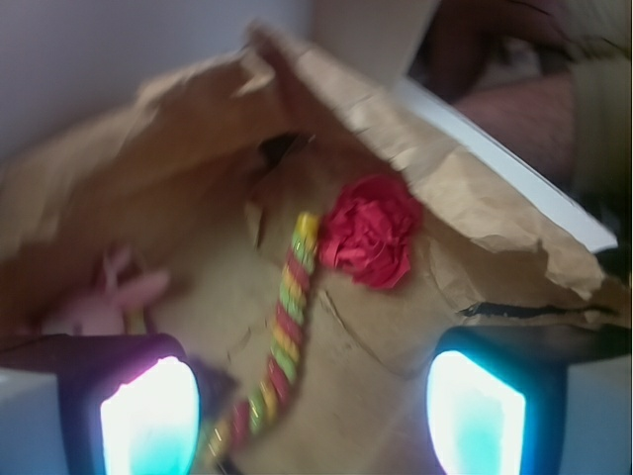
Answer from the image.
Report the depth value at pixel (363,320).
20.2 cm
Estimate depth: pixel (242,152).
21.6 cm
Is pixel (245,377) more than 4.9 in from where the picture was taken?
yes
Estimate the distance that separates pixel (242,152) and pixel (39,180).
12.7 cm
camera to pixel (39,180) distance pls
10.7 cm
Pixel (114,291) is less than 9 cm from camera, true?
no
